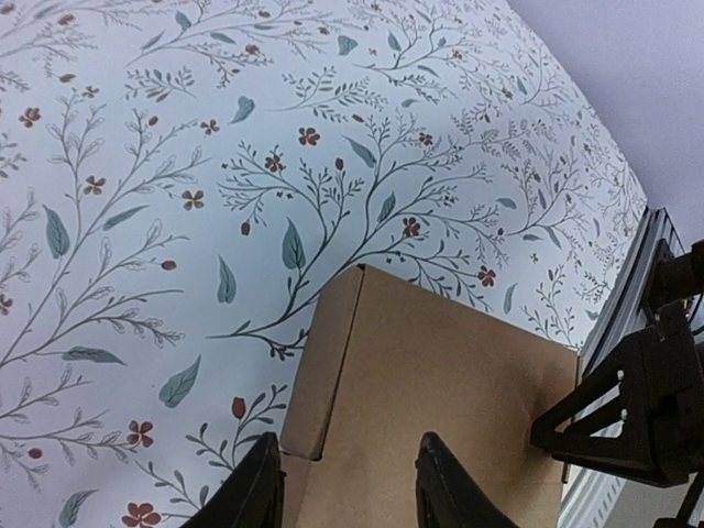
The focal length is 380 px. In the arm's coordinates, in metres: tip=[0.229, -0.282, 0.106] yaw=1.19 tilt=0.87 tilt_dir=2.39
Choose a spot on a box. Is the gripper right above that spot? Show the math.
Box: at (402, 362)
Spot straight below the gripper: (269, 421)
Error right in the picture ~ 0.048 m
Error up in the picture ~ 0.030 m
Picture right, in the arm's axes = (cos(yaw), sin(yaw)) = (cos(1.19), sin(1.19)) = (0.372, 0.928)
Picture up, in the arm's axes = (-sin(yaw), cos(yaw)) = (-0.928, 0.372)
Move = error right * picture right + error up * picture up = 0.048 * (0.372, 0.928) + 0.030 * (-0.928, 0.372) = (-0.010, 0.056) m
Target = tip + move = (0.229, -0.282) + (-0.010, 0.056) = (0.219, -0.226) m
Distance to move = sqrt((-0.010)**2 + 0.056**2) = 0.057 m
Lined up (within 0.02 m)? 0.057 >= 0.02, so no
